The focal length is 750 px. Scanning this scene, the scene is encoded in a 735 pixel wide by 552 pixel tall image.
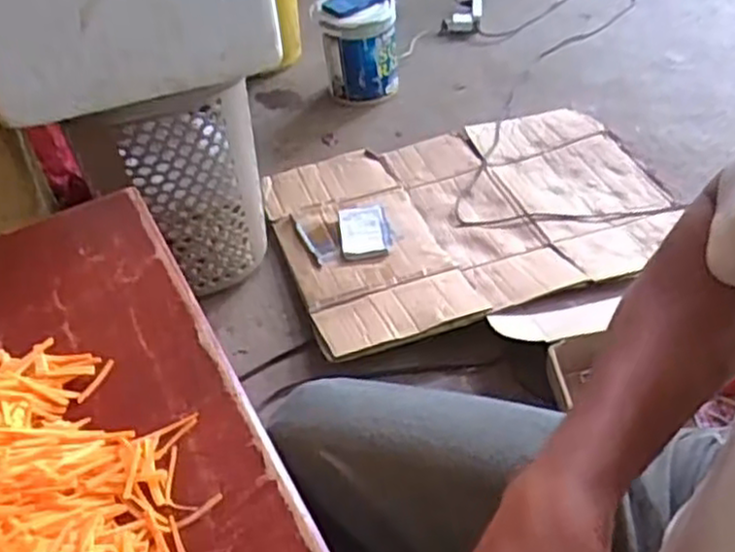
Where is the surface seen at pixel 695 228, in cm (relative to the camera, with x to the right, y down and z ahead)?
(18.8, -2.7, 42.5)

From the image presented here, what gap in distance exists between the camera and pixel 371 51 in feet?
5.396

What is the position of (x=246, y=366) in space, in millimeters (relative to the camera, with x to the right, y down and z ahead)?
(-194, 146, 1198)

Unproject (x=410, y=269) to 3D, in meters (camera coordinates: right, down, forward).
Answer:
(0.075, -0.011, 1.303)

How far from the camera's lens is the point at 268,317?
4.224 ft

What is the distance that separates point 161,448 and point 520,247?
88.3 cm

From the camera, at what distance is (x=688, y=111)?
1.603 meters

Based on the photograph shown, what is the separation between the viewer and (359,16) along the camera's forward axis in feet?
5.281

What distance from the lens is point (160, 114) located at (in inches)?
40.58

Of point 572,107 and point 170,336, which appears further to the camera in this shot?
point 572,107

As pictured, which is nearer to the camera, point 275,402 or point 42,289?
point 42,289

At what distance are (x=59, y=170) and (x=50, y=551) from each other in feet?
3.548

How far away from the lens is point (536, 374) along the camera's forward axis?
3.776 feet

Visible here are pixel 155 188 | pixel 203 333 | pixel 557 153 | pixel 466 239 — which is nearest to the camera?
pixel 203 333

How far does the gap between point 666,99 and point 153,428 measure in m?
1.432

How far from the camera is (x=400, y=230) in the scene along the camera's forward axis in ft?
4.562

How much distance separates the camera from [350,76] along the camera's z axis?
5.523 feet

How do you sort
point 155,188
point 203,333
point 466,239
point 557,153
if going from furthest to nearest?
point 557,153
point 466,239
point 155,188
point 203,333

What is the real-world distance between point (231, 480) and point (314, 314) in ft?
2.234

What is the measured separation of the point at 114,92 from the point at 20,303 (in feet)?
1.226

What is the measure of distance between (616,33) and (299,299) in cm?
112.4

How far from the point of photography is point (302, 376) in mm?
1188

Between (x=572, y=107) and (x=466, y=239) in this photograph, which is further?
(x=572, y=107)
